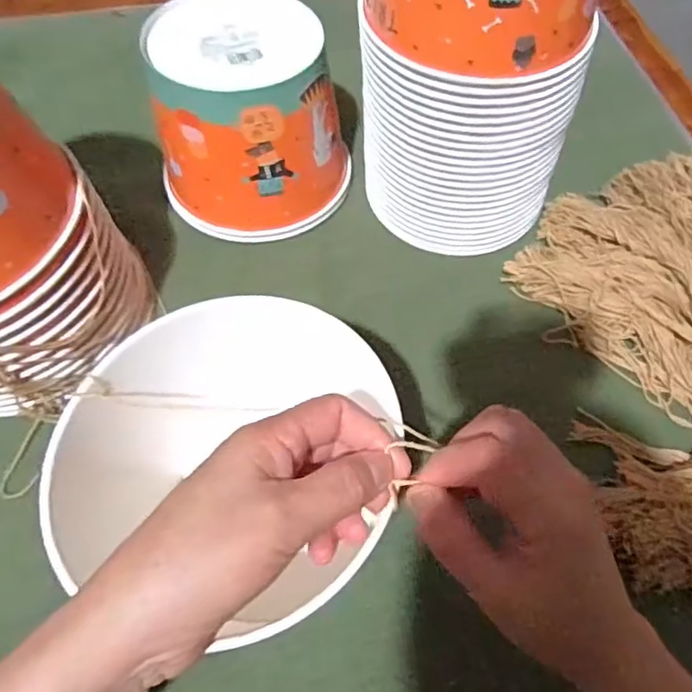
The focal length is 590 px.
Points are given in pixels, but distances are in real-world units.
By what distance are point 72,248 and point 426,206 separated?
26.4cm

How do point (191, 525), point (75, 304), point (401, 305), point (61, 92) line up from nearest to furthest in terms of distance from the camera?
point (191, 525) < point (75, 304) < point (401, 305) < point (61, 92)

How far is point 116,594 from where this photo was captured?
217 millimetres

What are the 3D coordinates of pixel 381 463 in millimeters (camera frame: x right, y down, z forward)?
(18, 50, 264)

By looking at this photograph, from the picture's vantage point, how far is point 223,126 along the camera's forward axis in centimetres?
42.1

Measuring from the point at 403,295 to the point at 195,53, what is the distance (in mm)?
241

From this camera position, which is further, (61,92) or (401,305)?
(61,92)

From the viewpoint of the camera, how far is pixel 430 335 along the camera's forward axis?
0.466m

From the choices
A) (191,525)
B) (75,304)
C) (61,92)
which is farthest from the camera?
(61,92)

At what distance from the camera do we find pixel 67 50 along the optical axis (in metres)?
0.674

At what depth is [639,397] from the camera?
1.409 ft

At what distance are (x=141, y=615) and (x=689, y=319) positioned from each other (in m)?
0.404

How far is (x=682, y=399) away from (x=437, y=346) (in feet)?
0.630

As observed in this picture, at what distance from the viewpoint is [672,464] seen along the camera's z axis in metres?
0.399

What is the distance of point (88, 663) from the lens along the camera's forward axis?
0.693ft

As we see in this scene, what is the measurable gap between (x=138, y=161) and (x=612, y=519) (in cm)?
54.1

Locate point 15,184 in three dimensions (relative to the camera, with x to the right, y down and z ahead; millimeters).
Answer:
(-179, -93, 346)

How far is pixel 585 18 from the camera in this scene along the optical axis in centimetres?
32.8

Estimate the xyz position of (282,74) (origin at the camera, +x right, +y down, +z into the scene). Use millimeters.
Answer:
(-43, -196, 409)

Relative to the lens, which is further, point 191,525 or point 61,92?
point 61,92

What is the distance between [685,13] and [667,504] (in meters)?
0.879

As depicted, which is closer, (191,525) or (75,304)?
(191,525)

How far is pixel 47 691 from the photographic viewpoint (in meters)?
0.211
